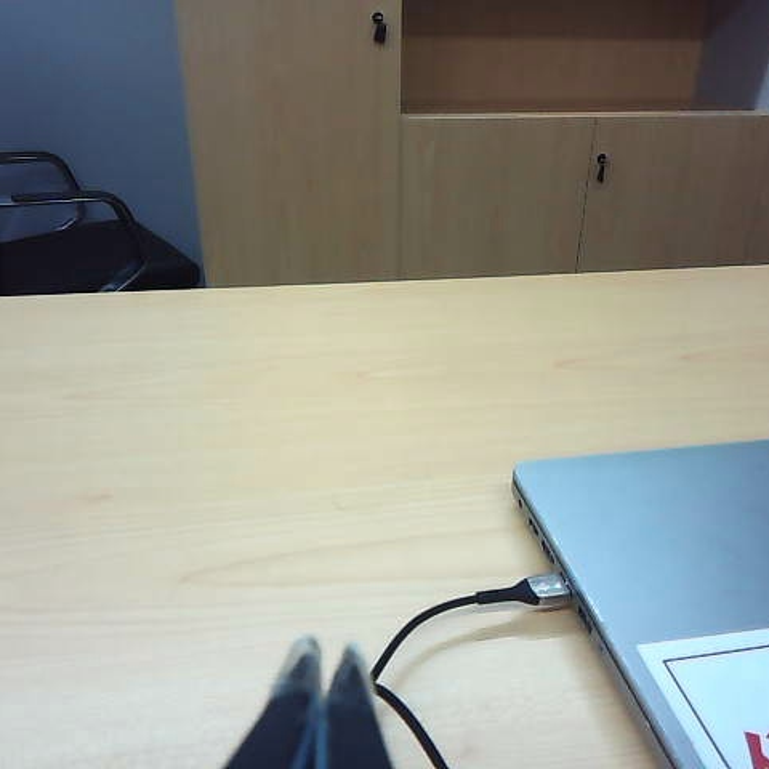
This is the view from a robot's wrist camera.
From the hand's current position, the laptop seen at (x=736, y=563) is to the right.
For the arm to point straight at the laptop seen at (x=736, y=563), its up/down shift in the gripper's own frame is 15 centimeters down.
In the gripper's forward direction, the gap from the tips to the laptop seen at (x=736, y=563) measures 18 centimeters.
